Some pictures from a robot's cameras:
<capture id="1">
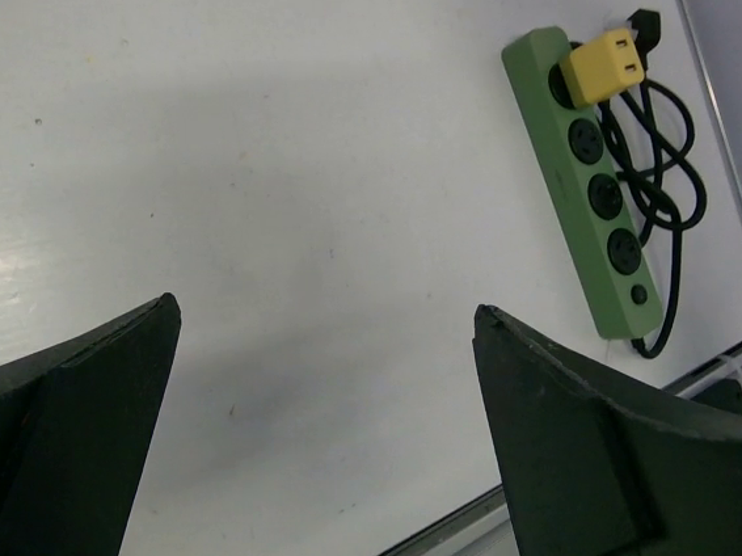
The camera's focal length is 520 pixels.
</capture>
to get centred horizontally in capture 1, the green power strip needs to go left.
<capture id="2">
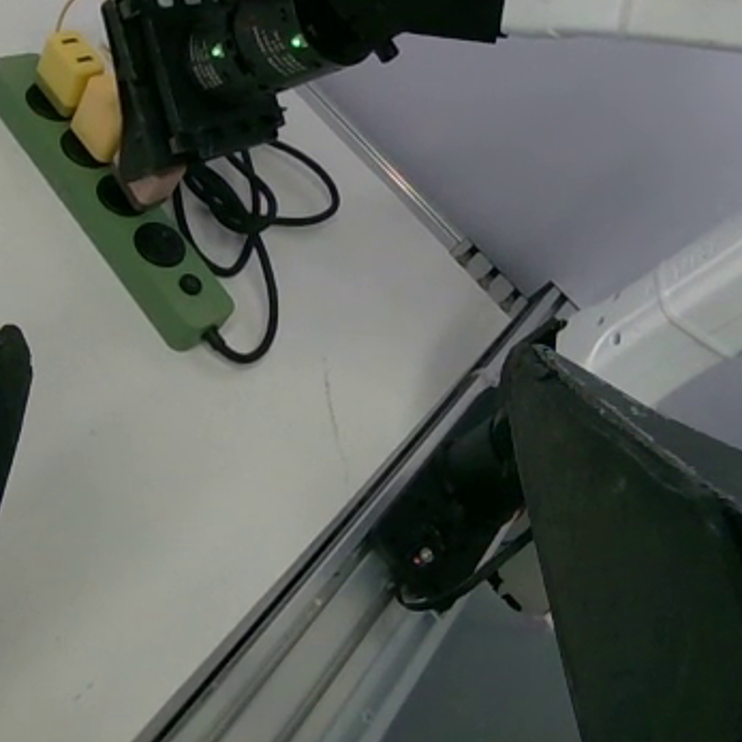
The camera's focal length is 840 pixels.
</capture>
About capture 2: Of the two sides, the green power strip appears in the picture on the left.
